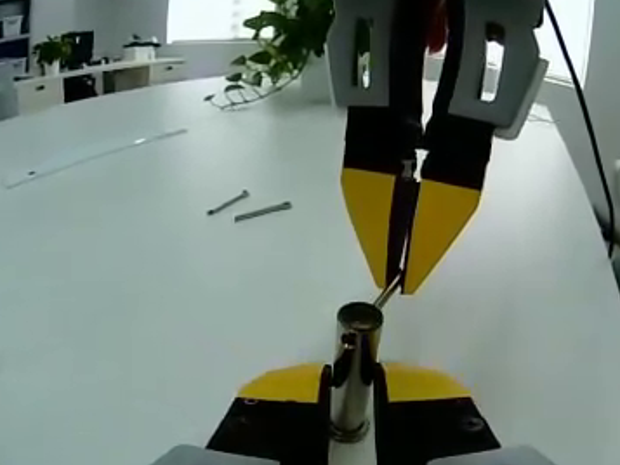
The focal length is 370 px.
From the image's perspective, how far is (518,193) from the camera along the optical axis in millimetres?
373

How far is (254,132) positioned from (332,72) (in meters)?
0.430

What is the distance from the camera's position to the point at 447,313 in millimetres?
198

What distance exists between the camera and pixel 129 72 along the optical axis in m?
2.868

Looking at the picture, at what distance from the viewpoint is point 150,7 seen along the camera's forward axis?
3566 mm

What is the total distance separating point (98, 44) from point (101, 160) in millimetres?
5256

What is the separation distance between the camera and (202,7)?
315.5 cm

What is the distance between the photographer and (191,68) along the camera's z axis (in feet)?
11.217

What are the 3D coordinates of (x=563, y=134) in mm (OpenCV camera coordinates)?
(1585, -596, 1846)

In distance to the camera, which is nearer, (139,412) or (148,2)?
(139,412)

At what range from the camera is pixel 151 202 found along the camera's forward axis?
30.7 cm

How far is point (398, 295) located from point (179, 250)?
0.148 m

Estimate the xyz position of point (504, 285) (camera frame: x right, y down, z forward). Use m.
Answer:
(0.129, 0.038, 0.220)

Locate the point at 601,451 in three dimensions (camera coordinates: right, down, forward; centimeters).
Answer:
(12.5, 10.3, 10.2)

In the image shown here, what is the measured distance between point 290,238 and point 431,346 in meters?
0.130

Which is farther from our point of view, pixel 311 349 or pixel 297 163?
pixel 297 163

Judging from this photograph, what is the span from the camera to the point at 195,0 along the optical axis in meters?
3.174

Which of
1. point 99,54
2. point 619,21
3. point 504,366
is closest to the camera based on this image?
point 504,366

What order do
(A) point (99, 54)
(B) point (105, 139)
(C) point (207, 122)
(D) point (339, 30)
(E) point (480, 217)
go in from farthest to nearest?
(A) point (99, 54) > (C) point (207, 122) > (B) point (105, 139) > (E) point (480, 217) > (D) point (339, 30)

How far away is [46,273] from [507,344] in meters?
0.290

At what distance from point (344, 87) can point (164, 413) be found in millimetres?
148

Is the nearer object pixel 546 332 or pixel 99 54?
pixel 546 332

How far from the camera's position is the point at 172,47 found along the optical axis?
3497 mm
